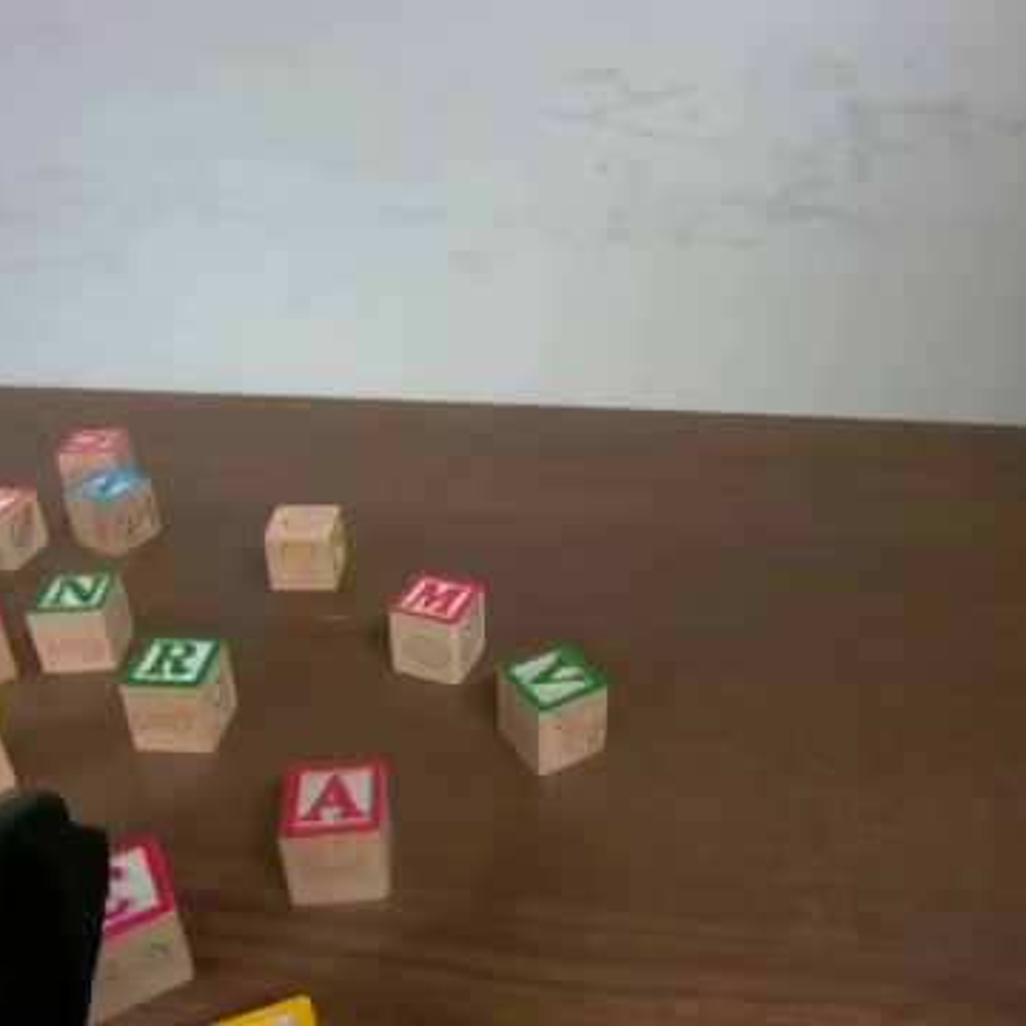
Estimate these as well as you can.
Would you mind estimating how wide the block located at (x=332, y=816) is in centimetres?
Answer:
Around 3.2 centimetres, I'd say.
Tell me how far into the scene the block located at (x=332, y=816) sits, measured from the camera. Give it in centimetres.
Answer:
Estimated at 27.7 centimetres.
